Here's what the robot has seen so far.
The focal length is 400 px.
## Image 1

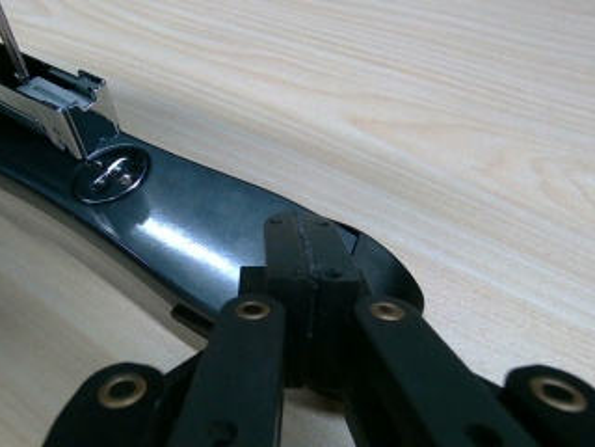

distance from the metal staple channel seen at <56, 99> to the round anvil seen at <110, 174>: 2.7 centimetres
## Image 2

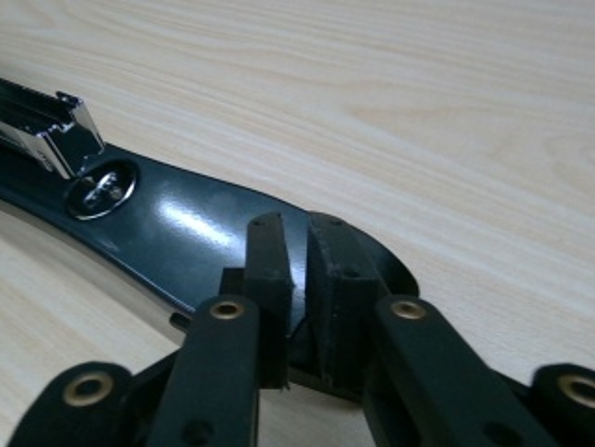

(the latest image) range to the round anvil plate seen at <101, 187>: 13.5 centimetres
